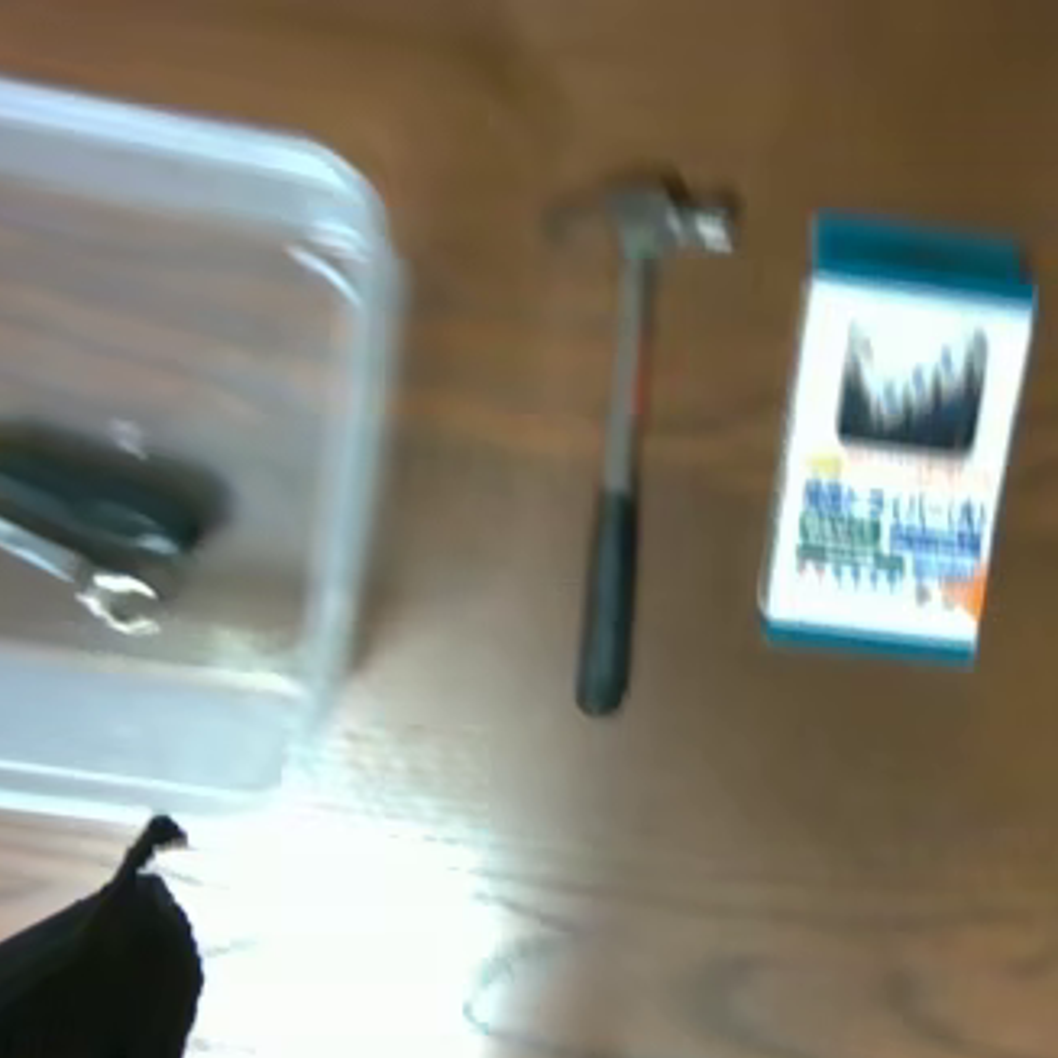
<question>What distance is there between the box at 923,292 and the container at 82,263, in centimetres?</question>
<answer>It's about 28.4 cm.</answer>
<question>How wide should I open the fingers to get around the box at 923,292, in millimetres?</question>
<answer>Around 74 mm, I'd say.</answer>
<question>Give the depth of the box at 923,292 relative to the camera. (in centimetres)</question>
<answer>That's 35.0 cm.</answer>
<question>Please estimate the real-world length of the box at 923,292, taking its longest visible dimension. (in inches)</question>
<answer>It's 5.8 in long.</answer>
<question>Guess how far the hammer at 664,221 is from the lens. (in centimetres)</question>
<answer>I'd say 34.9 cm.</answer>
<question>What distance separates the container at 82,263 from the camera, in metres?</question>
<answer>0.352 m from the camera.</answer>
